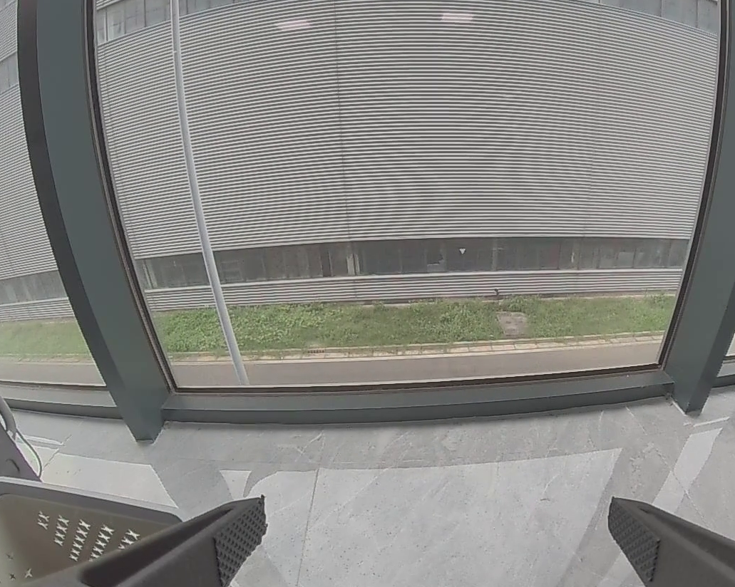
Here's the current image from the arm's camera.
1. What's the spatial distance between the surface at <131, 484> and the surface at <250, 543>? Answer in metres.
around 0.929 m
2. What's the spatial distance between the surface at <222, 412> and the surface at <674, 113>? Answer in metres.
around 1.319 m
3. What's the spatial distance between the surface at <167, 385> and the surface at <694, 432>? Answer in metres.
around 1.430 m
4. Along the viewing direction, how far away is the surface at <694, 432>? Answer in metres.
around 0.679 m
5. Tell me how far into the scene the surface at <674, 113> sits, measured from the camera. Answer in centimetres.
around 61.1 cm
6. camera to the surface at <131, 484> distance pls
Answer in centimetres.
around 75.8 cm
